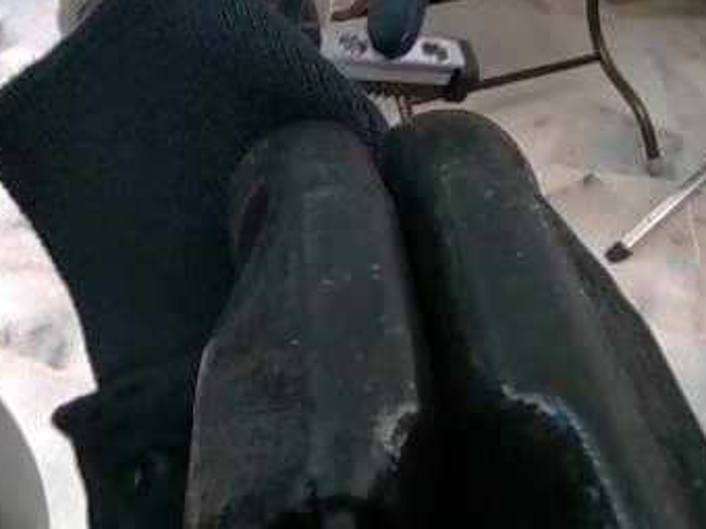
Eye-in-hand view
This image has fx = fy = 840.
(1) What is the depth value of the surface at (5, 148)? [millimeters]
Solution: 115
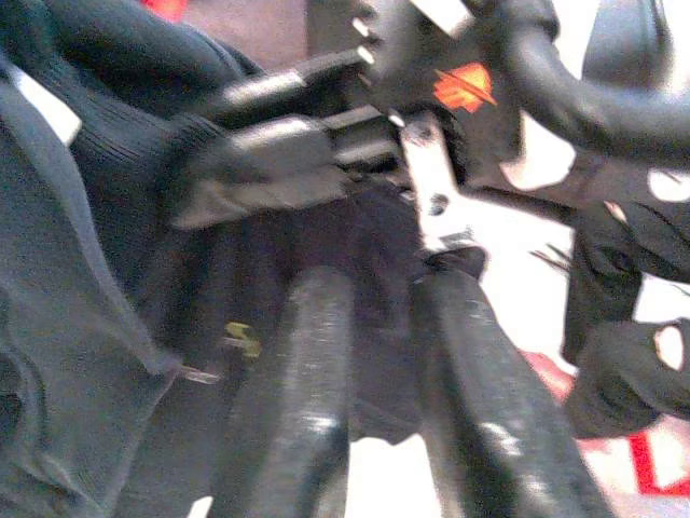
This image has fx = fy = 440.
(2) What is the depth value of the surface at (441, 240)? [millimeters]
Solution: 99
